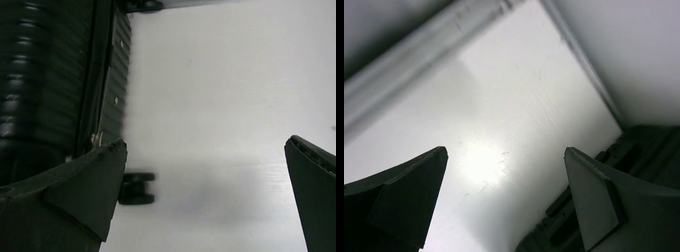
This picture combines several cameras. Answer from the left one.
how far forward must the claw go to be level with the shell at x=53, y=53 12.9 cm
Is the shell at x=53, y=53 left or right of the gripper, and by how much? Left: 14.8 cm
